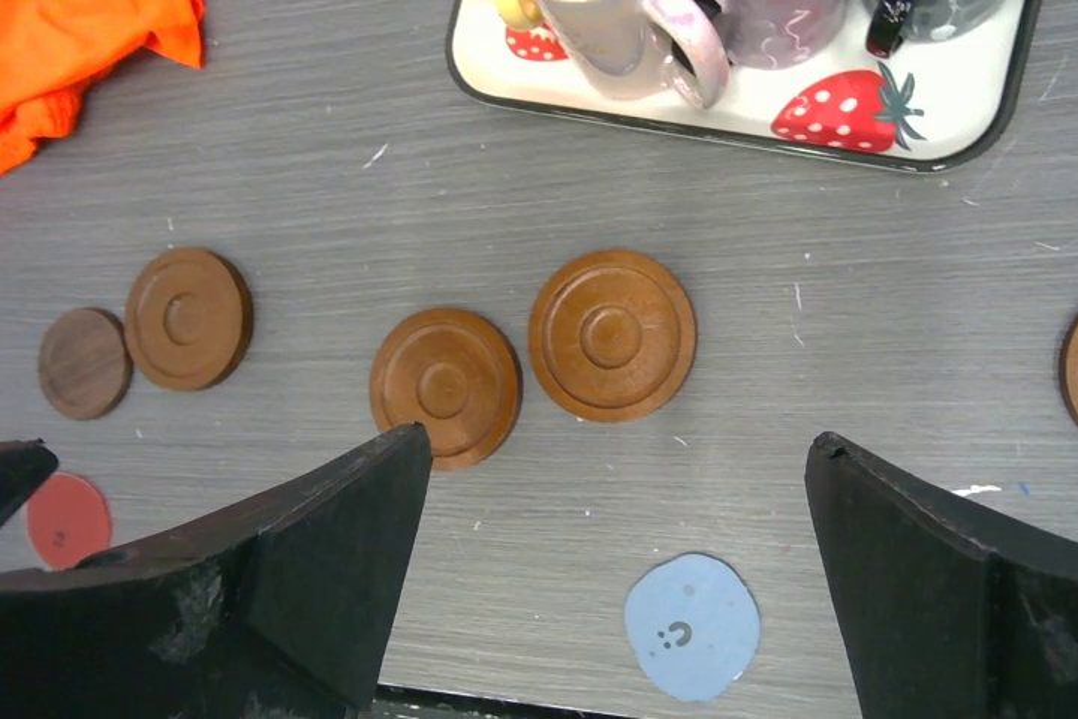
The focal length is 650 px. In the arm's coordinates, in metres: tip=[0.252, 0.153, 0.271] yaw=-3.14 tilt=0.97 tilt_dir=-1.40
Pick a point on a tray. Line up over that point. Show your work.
Tray: at (958, 75)
Going straight down, the gripper lands at: (723, 428)
Error right in the image ≈ 0.139 m
Error up in the image ≈ 0.203 m
Image right, in the arm's axes = (cos(yaw), sin(yaw)) = (cos(-3.14), sin(-3.14)) = (-1.000, -0.002)
Image up, in the arm's axes = (-sin(yaw), cos(yaw)) = (0.002, -1.000)
Move = error right * image right + error up * image up = 0.139 * (-1.000, -0.002) + 0.203 * (0.002, -1.000) = (-0.139, -0.203) m
Goal = tip + move = (0.252, 0.153) + (-0.139, -0.203) = (0.113, -0.050) m
Distance to move = sqrt((-0.139)^2 + (-0.203)^2) = 0.246 m
Lined up before the move (within 0.02 m)? 0.246 >= 0.02, so no
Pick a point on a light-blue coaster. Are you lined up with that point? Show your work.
Light-blue coaster: at (693, 628)
Going straight down, the gripper lands at: (723, 428)
Error right in the image ≈ -0.020 m
Error up in the image ≈ -0.124 m
Image right, in the arm's axes = (cos(yaw), sin(yaw)) = (cos(-3.14), sin(-3.14)) = (-1.000, -0.002)
Image up, in the arm's axes = (-sin(yaw), cos(yaw)) = (0.002, -1.000)
Move = error right * image right + error up * image up = -0.020 * (-1.000, -0.002) + (-0.124) * (0.002, -1.000) = (0.020, 0.124) m
Goal = tip + move = (0.252, 0.153) + (0.020, 0.124) = (0.272, 0.277) m
Distance to move = sqrt(0.020^2 + 0.124^2) = 0.126 m
Lined up (within 0.02 m)? 0.126 >= 0.02, so no
